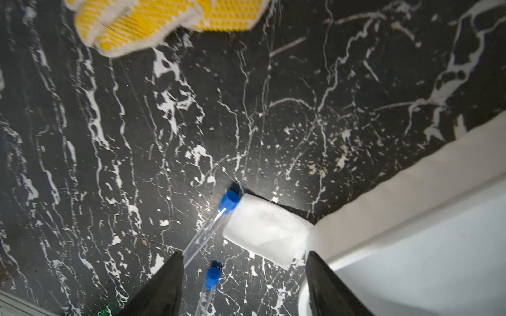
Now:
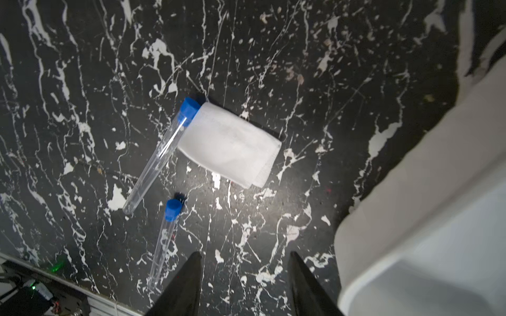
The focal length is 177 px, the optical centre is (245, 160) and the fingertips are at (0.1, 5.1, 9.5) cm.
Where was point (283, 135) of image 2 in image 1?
[311, 215]
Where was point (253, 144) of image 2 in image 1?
[288, 226]
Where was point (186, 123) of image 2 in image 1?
[225, 211]
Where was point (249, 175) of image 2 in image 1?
[286, 253]
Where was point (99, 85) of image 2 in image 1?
[148, 177]
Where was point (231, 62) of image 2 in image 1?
[261, 161]
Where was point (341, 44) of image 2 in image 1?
[355, 148]
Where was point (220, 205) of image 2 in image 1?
[256, 272]
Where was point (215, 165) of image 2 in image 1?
[255, 246]
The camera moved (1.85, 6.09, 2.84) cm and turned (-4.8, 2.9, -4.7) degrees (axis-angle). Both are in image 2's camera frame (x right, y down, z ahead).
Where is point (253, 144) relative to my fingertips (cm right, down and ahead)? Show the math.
Match in image 1: (288, 226)
Lens distortion: small, but non-square pixels can throw off triangulation
Depth ~ 15.5 cm
Right of the camera = (x - centre x) * depth / focal length = (253 - 245) * 15.5 / 177 = 0.7 cm
Down from the camera = (y - centre y) * depth / focal length = (144 - 160) * 15.5 / 177 = -1.4 cm
From the fingertips = (right, down, depth) - fingertips = (0.7, -1.4, 15.5) - (0.1, 5.1, 9.5) = (0.6, -6.5, 6.0) cm
Between the fingers? no
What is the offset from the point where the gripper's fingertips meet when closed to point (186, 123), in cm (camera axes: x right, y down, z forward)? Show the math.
Match in image 1: (225, 211)
Lens distortion: small, but non-square pixels can throw off triangulation
Depth ~ 15.5 cm
Right of the camera ~ -5.2 cm
Down from the camera ~ -3.0 cm
From the fingertips = (right, down, depth) - fingertips = (-5.2, -3.0, 15.5) - (0.1, 5.1, 9.5) = (-5.3, -8.1, 6.0) cm
Between the fingers? no
